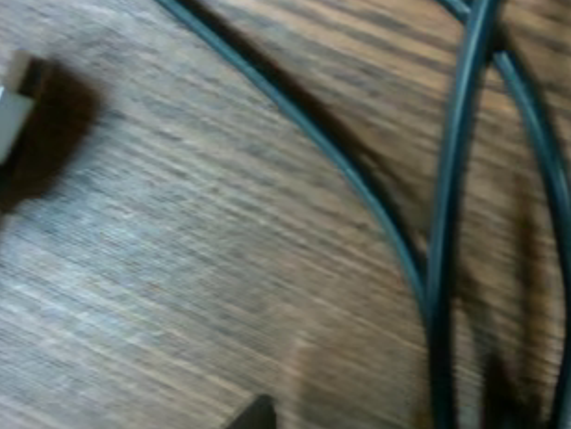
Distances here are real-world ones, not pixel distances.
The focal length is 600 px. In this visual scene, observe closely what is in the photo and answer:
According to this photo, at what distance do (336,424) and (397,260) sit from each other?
0.03 meters

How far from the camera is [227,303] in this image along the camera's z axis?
101 millimetres

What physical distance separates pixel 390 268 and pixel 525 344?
0.078ft

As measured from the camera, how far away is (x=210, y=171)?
9.4 centimetres

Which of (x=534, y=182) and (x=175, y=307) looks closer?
(x=534, y=182)

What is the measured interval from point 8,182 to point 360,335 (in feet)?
0.20

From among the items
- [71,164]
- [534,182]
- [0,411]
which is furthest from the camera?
[0,411]

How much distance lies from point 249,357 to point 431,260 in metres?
0.04

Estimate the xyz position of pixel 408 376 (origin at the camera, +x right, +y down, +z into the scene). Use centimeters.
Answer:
(2.0, 2.6, 9.5)

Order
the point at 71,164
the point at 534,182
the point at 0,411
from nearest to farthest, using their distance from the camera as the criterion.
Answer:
the point at 534,182, the point at 71,164, the point at 0,411

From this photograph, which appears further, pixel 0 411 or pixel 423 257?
pixel 0 411

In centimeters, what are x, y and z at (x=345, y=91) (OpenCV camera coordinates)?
(0.9, -1.7, 8.3)

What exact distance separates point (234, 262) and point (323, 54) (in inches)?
1.40

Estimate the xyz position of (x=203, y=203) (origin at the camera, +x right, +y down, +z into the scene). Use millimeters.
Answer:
(-12, -2, 96)

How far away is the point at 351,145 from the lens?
8.5cm

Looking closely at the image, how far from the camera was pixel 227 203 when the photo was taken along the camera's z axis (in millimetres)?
95

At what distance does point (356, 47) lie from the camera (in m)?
0.08

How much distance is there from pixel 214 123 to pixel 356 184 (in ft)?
0.08

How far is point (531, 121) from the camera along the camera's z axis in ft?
0.24

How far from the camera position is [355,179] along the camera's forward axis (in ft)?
0.28

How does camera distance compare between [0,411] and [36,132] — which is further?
[0,411]

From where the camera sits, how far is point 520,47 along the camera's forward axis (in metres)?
0.07

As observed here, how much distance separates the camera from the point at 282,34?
3.29 inches
